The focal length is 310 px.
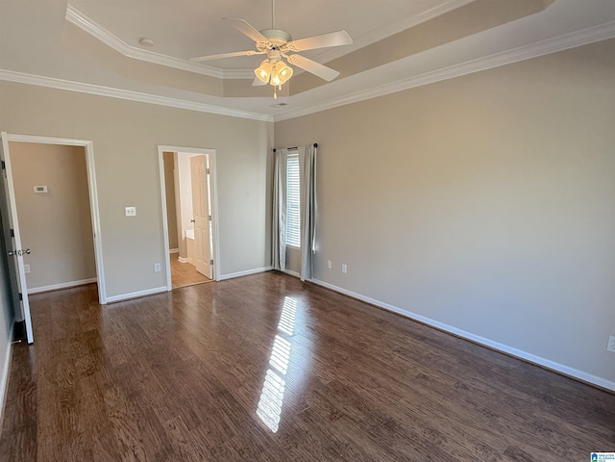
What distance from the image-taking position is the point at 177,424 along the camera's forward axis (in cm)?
218

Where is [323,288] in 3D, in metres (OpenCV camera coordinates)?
(0.26, 0.94, 5.03)

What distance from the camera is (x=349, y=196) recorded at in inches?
177

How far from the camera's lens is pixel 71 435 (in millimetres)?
2070

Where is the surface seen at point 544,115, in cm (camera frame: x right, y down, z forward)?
(206, -100, 267)

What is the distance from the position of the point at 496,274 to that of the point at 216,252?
4.11m

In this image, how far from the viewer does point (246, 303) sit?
439cm

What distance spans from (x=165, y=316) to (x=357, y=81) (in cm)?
376

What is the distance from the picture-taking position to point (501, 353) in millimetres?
3080

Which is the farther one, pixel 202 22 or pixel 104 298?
pixel 104 298

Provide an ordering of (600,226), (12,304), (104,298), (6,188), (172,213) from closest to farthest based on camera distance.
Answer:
1. (600,226)
2. (6,188)
3. (12,304)
4. (104,298)
5. (172,213)

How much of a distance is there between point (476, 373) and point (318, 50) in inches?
144

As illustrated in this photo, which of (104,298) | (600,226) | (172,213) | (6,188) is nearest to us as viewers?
(600,226)

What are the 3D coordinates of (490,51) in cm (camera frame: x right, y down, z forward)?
(167, -164, 280)

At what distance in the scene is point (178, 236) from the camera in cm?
709

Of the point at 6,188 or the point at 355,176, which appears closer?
the point at 6,188

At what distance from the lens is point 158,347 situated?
319cm

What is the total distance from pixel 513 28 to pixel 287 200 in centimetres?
387

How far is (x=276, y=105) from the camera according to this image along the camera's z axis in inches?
188

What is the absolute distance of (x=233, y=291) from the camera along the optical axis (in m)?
4.90

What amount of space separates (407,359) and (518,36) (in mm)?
2970

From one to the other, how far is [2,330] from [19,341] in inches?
26.8

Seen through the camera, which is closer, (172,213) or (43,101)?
(43,101)
